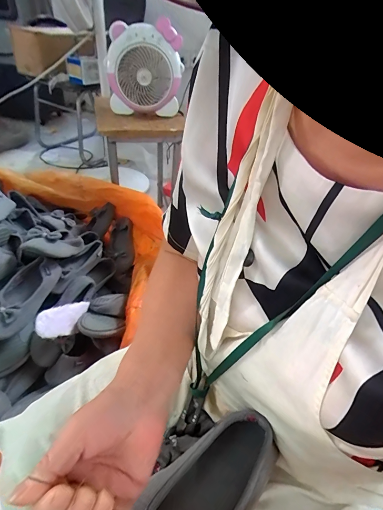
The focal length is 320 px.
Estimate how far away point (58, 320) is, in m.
0.739
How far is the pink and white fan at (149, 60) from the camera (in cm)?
104.6
